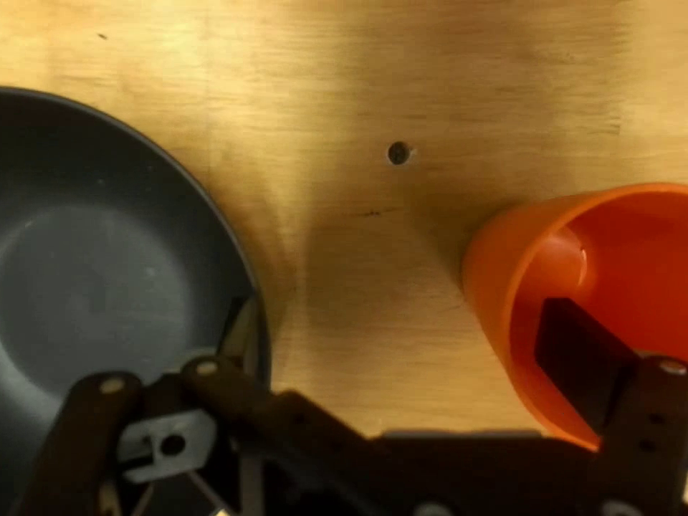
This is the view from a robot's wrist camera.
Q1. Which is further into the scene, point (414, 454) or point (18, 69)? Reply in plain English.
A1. Point (18, 69) is more distant.

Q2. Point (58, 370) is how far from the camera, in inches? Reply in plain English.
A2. It's about 9.3 inches away.

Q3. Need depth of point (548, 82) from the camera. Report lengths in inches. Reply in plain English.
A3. Point (548, 82) sits about 9.1 inches away.

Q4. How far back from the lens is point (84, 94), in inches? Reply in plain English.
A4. Approximately 8.8 inches.

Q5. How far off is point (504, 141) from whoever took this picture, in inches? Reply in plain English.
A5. The depth is 9.2 inches.

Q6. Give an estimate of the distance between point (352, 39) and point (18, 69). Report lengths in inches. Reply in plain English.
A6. Roughly 5.7 inches in a straight line.

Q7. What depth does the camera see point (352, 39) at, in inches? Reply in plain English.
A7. Somewhere near 8.8 inches.

